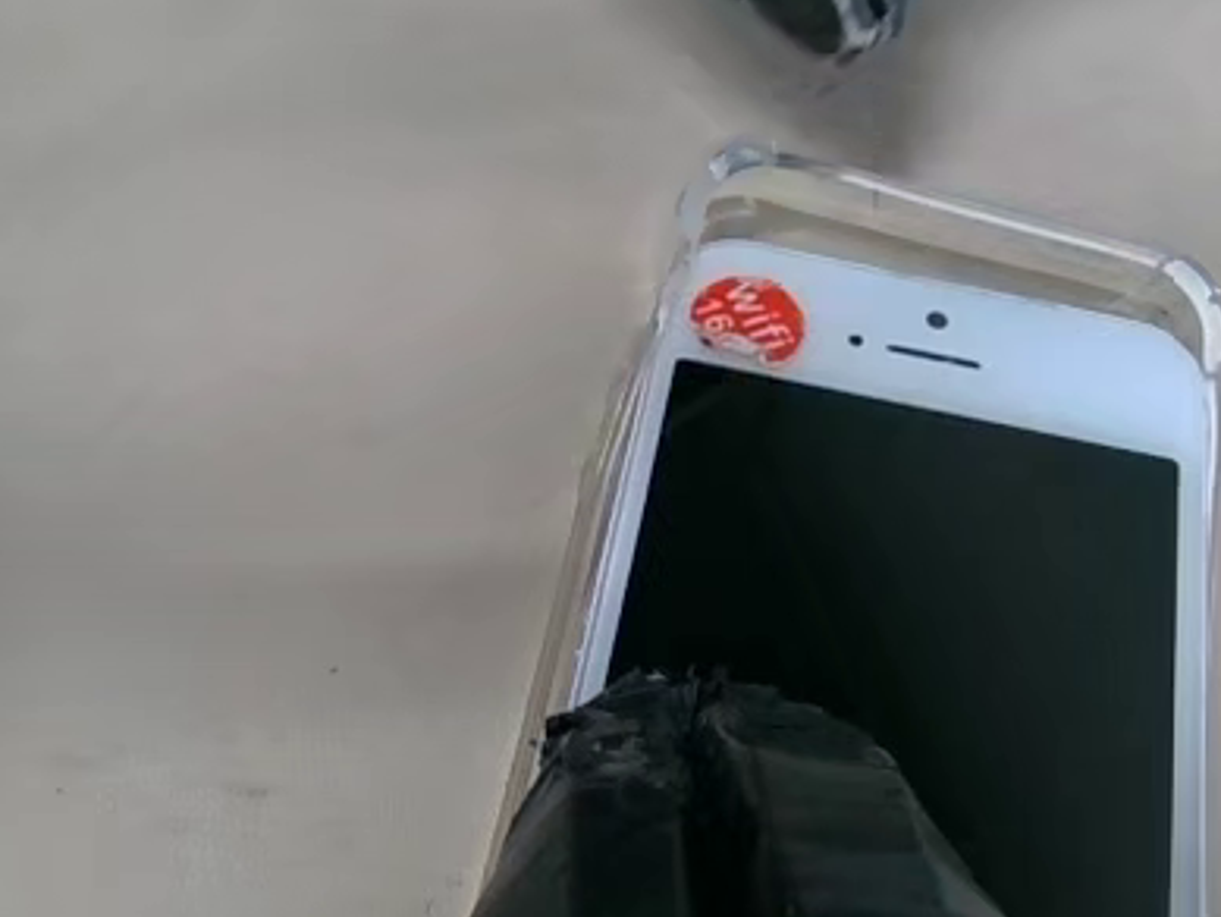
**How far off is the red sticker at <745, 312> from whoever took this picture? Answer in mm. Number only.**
120

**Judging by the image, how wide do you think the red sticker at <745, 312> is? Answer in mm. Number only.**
11

